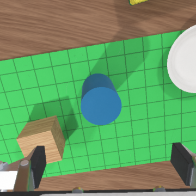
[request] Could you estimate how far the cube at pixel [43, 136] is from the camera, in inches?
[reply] 10.0 inches
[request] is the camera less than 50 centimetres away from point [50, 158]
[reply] yep
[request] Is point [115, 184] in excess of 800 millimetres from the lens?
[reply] nope
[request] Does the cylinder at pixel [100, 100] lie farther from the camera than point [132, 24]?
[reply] nope
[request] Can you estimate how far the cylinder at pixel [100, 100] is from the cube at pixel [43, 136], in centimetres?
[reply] 9.8 centimetres
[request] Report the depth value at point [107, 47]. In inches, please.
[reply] 10.6 inches
